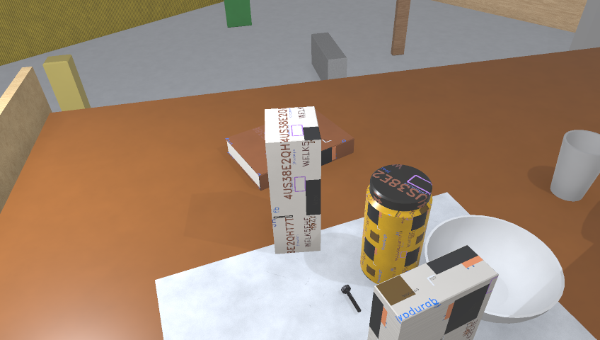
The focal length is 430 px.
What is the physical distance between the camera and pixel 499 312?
0.515m

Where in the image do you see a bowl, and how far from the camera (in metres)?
(511, 258), 0.563 metres

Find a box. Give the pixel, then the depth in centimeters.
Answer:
[294,178], 52.2 centimeters

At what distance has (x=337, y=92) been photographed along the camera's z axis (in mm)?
976

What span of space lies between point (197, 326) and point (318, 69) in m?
2.406

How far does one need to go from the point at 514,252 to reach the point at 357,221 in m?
0.213

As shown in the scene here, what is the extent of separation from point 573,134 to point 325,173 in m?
0.388

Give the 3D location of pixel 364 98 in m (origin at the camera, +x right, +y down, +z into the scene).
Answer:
(0.142, -0.156, 0.949)

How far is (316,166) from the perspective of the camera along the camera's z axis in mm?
514

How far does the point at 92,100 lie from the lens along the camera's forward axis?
2621 mm

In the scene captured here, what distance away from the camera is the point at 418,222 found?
0.482 m

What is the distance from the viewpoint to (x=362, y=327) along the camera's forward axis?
0.510m

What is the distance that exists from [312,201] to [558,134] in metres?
0.557

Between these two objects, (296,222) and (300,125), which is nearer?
(300,125)

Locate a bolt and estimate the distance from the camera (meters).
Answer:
(347, 290), 0.542 meters

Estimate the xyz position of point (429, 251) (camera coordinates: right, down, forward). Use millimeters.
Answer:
(164, 103, 548)

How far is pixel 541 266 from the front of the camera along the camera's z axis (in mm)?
531

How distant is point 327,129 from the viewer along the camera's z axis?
79.7 cm

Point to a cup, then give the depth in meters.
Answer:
[577, 165], 0.631 meters

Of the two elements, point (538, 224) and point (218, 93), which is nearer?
point (538, 224)

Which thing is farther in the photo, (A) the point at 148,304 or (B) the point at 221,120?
(B) the point at 221,120
